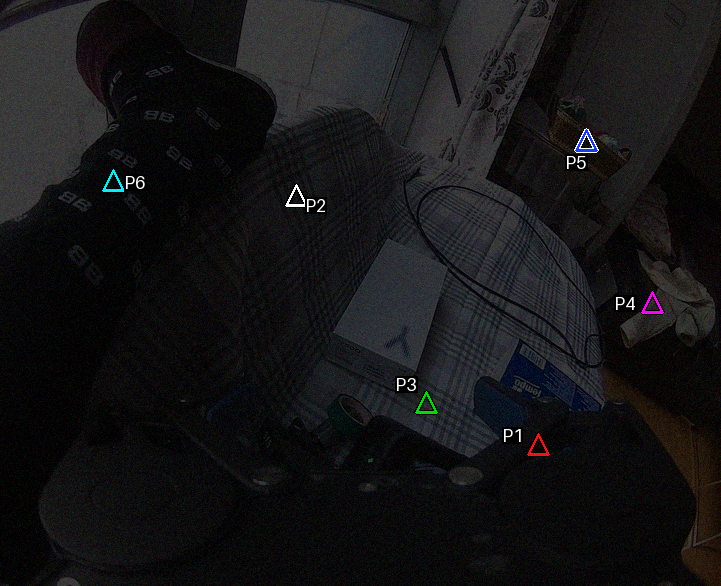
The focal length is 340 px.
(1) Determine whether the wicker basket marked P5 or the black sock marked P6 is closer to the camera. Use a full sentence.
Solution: Between the wicker basket marked P5 and the black sock marked P6, the one closer to the camera is the black sock.
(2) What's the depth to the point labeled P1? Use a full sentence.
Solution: Seen from the camera, the point labeled P1 lies at a depth of 7.3 cm.
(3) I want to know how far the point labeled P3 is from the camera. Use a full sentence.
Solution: The distance between the lens and the point labeled P3 is 37.0 cm.
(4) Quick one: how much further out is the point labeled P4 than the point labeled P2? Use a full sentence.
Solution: The point labeled P4 is more remote from the camera than the point labeled P2 by 54.4 cm.
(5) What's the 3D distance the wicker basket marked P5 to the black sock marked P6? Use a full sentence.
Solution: The segment joining the wicker basket marked P5 and the black sock marked P6 has a length of 93.3 cm.
